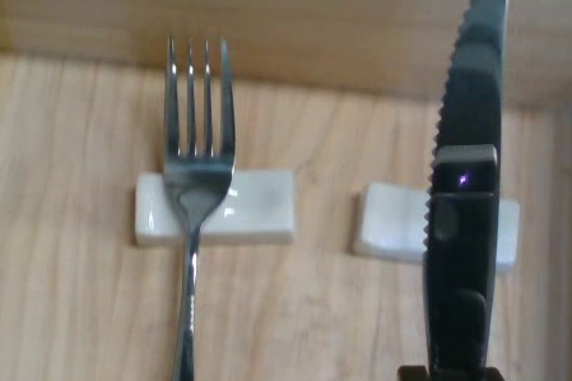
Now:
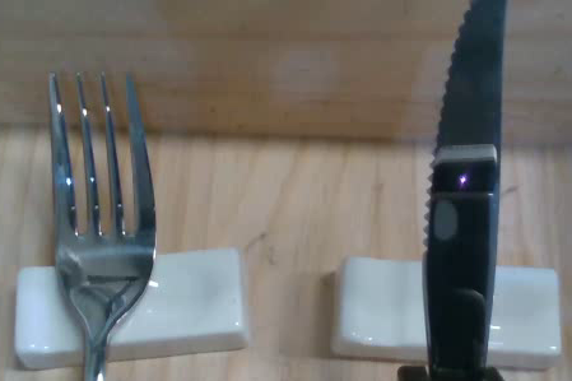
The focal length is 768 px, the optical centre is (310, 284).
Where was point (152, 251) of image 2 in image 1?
[231, 169]
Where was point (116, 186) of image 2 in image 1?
[208, 122]
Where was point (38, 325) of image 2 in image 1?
[151, 216]
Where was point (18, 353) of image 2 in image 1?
[136, 234]
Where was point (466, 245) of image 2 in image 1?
moved
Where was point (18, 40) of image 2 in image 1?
[145, 8]
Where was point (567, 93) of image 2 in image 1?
[542, 72]
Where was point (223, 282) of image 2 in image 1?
[280, 195]
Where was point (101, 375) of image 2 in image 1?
[195, 256]
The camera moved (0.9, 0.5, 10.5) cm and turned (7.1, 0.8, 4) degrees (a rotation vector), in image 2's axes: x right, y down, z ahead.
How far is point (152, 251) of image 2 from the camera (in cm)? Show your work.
Same point in image 1: (231, 169)
Lens distortion: small
With the camera's turn undone = (231, 169) rotated by (-7.1, -0.8, -4) degrees = (217, 271)
Disparity in x = 217 - 152 = 65 px
Pixels from centre = 217 - 310 = -93 px
Depth = (focal length × move right - pixels from centre × move ahead) / disparity = (768 × 0.9 - (-93) × 10.5) / 65 = (691.2 - (-976.5)) / 65 = 1667.7 / 65 = 25.7 cm
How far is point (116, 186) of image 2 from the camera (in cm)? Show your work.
Same point in image 1: (208, 122)
Lens distortion: small
With the camera's turn undone = (208, 122) rotated by (-7.1, -0.8, -4) degrees = (191, 227)
Disparity in x = 191 - 116 = 75 px
Pixels from centre = 191 - 310 = -119 px
Depth = (focal length × move right - pixels from centre × move ahead) / disparity = (768 × 0.9 - (-119) × 10.5) / 75 = (691.2 - (-1249.5)) / 75 = 1940.7 / 75 = 25.9 cm
